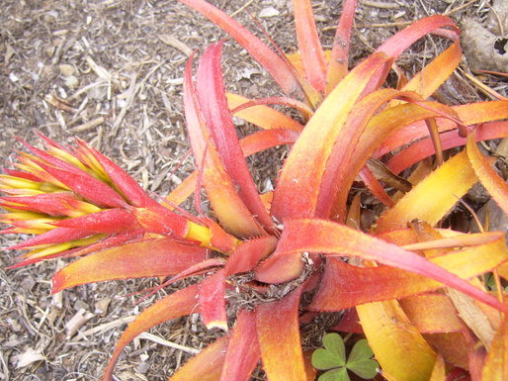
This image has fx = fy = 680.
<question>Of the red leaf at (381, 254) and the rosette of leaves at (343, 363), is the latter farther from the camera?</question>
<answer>Yes</answer>
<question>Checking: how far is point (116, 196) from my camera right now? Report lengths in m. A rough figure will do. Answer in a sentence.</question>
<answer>From the viewpoint of this photo, point (116, 196) is 0.36 m away.</answer>
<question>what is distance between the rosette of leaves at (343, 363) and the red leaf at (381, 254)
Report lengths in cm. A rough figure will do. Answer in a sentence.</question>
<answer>distance from the rosette of leaves at (343, 363) to the red leaf at (381, 254) is roughly 16 cm</answer>
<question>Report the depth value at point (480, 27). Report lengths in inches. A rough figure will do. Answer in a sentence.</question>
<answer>The range from the camera to point (480, 27) is 24 in.</answer>
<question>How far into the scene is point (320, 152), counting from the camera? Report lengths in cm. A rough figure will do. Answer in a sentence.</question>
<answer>Measured from the camera, point (320, 152) is 41 cm away.</answer>
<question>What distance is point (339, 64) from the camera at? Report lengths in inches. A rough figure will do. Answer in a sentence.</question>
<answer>From the lens, point (339, 64) is about 21 in away.</answer>
